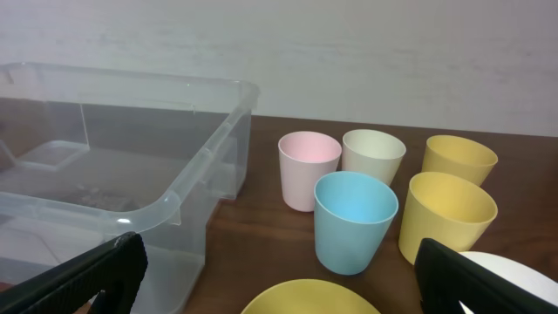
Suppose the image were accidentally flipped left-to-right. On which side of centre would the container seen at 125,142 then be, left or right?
right

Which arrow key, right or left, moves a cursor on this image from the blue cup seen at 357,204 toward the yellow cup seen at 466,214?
right

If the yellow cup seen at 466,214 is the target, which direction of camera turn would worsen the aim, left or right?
left

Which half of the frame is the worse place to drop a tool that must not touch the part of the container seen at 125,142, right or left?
left

